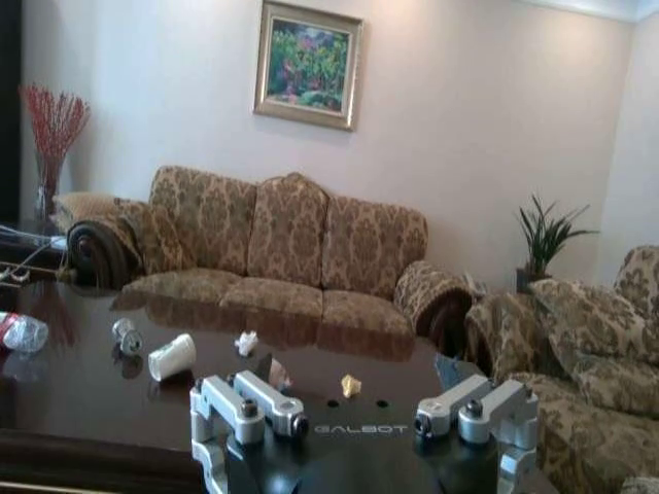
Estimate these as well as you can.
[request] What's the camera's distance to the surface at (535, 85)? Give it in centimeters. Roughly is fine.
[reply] ~287 centimeters
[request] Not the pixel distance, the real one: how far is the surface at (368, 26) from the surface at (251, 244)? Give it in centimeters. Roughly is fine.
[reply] ~165 centimeters
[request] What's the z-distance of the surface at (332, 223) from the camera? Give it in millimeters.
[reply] ~2569 millimeters
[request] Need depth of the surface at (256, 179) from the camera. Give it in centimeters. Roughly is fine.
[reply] ~283 centimeters
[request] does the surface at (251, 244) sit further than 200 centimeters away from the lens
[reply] yep
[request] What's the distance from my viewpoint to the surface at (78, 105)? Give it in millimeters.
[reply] ~2662 millimeters
